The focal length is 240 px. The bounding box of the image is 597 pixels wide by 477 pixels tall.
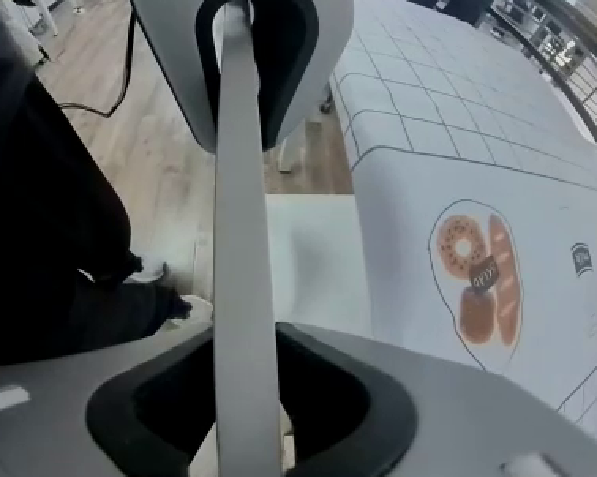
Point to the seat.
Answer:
[318,253]

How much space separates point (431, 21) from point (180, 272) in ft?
3.583

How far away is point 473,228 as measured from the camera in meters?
0.214

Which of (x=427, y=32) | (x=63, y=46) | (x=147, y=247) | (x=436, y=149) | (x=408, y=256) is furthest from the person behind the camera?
(x=63, y=46)

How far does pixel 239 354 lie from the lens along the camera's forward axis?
72 mm

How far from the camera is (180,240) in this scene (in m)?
0.865

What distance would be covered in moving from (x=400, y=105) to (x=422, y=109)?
0.032 m

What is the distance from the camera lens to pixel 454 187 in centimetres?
22.4

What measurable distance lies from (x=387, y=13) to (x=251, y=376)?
0.604 meters

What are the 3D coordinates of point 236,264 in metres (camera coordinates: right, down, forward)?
(-0.021, 0.009, 0.081)

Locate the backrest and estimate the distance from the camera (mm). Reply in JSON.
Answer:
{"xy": [240, 300], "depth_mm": 78}

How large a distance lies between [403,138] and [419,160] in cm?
2.9

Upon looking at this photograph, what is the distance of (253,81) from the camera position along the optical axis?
0.340 feet

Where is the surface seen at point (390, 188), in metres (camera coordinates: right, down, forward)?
(0.083, -0.042, 0.207)

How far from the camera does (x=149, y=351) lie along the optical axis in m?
0.068

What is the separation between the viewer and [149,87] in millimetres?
1017

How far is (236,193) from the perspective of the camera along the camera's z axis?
0.090 meters

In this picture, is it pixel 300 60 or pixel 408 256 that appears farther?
pixel 408 256

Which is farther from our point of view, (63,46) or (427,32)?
(63,46)
